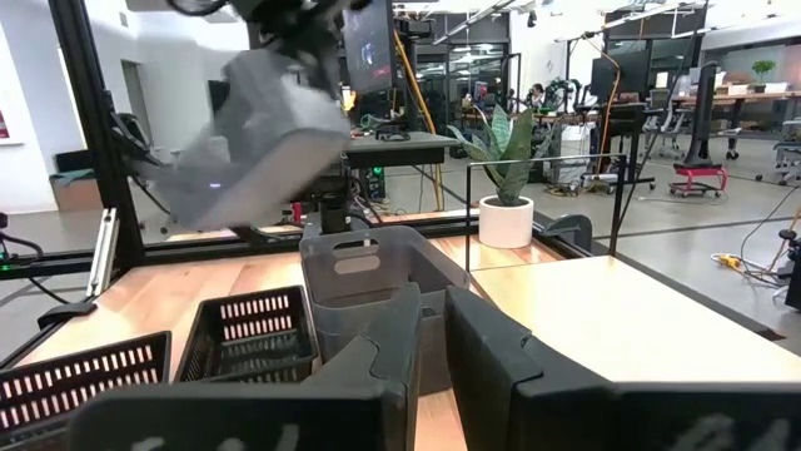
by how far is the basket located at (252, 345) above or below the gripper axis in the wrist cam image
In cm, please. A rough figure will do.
Should be 23 centimetres down.
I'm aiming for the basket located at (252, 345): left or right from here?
From what I can see, left.
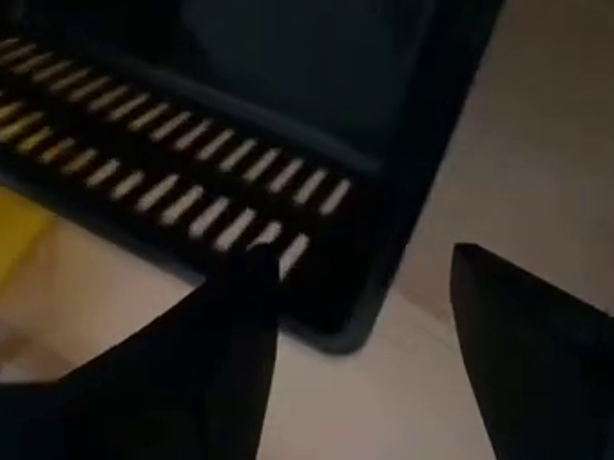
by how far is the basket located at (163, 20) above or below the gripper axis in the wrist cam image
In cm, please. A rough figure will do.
Should be 4 centimetres up.
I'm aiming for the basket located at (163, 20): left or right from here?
From what I can see, left.
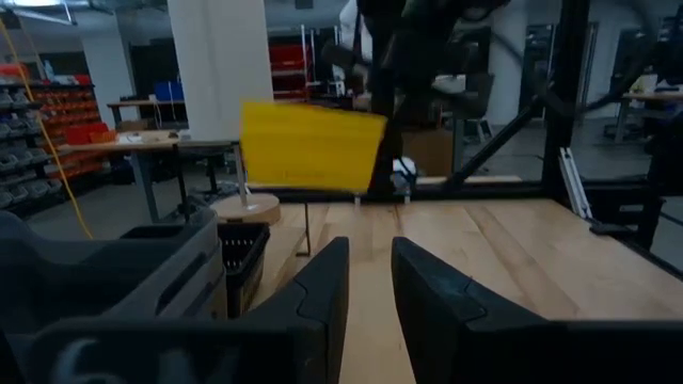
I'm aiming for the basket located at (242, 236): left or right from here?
From what I can see, left.
